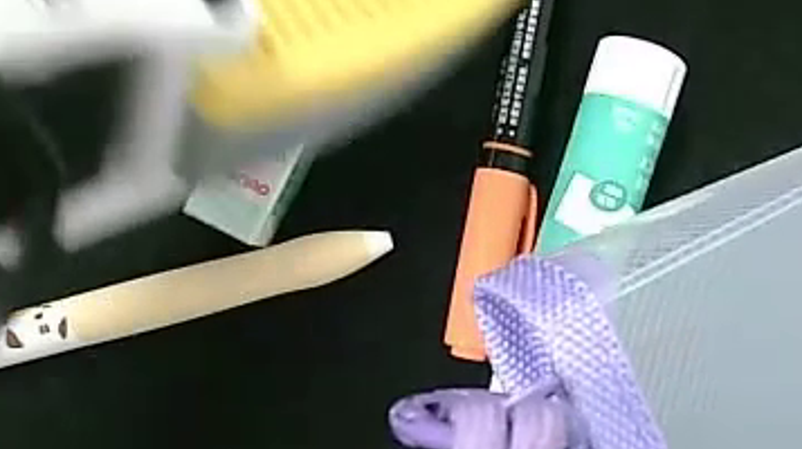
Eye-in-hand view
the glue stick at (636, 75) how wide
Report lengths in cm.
My estimate is 1.9 cm.
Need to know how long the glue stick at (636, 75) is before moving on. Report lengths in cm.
Roughly 4.2 cm at its longest.
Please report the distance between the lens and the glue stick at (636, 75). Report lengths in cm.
Close to 21.3 cm.
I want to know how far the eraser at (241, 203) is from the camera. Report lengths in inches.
8.3 in from the camera.
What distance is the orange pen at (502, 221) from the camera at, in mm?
Close to 217 mm.
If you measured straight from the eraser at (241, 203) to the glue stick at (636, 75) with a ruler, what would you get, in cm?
I get 8.6 cm.
